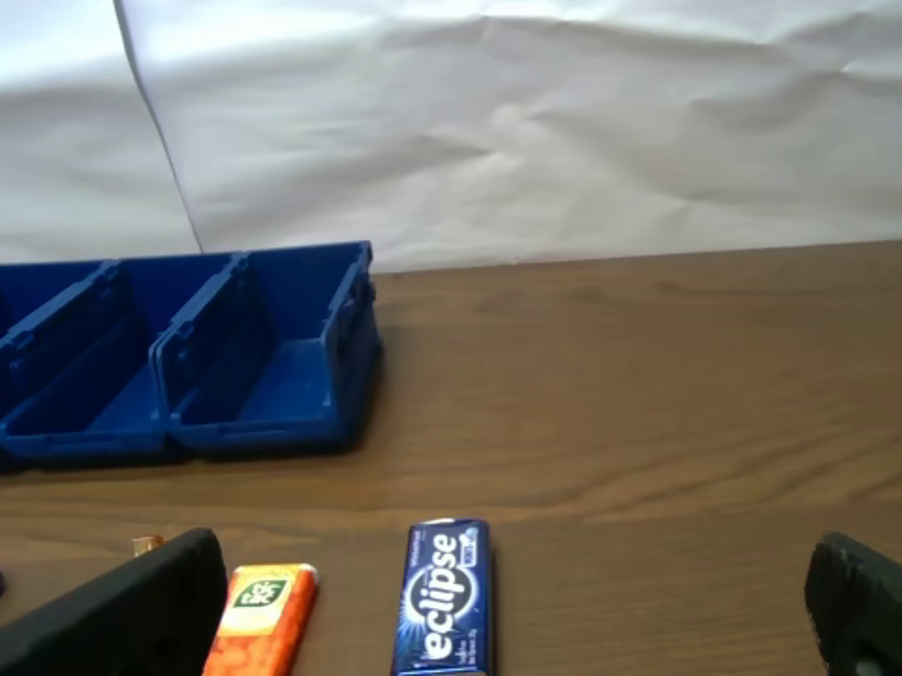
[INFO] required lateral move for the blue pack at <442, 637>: left
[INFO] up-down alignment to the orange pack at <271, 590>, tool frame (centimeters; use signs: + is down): 15.7
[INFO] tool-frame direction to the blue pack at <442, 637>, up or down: down
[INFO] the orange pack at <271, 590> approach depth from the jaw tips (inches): 4.6
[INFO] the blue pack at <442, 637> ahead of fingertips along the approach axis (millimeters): 87
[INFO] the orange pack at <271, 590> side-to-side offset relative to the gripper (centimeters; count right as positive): -11.6
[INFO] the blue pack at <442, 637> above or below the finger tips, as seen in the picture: below
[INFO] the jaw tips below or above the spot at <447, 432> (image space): below
